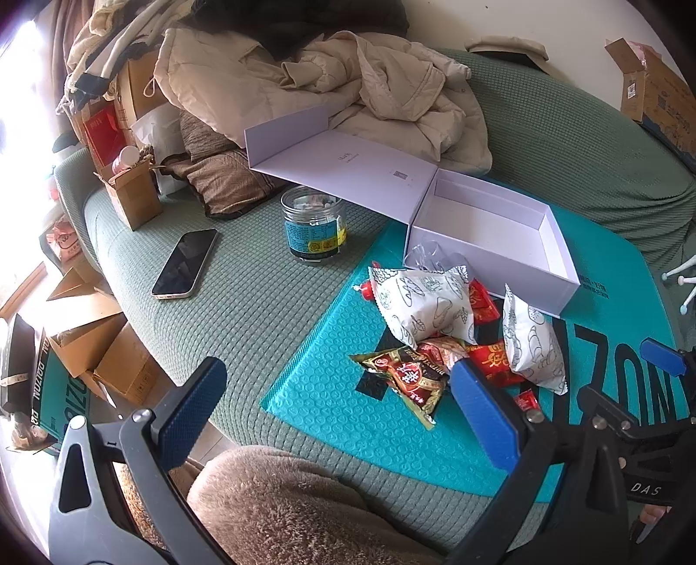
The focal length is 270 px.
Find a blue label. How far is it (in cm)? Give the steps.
Pixel: (313, 228)
Edge pixels: (287, 238), (337, 236)
Size in pixels = sqrt((337 - 287)^2 + (238 - 236)^2) = 50 px
Actual size ≈ 6.1 cm
Distance = focal length * actual size / size in pixels = 270 * 6.1 / 50 = 32.9 cm
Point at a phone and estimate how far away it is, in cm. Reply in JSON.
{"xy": [185, 263], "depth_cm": 34.0}
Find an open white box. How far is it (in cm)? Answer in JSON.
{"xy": [561, 260], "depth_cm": 28.1}
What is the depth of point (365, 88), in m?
0.440
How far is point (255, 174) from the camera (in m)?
0.444
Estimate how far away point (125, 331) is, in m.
0.493
